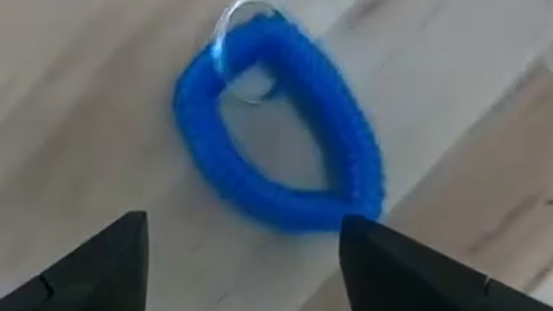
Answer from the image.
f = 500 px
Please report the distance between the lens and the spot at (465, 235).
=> 13.8 centimetres
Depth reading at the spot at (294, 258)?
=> 12.7 centimetres
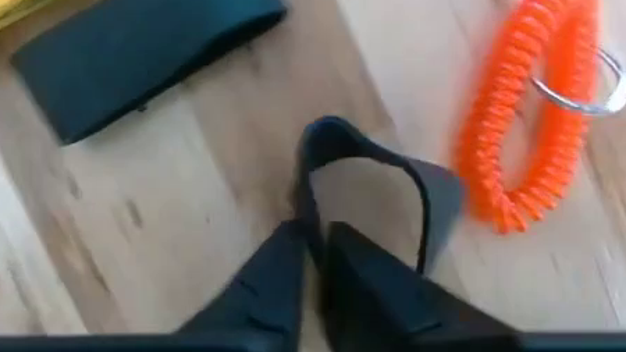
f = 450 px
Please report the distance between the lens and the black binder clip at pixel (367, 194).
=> 10.5 centimetres
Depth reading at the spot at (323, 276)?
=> 10.0 centimetres
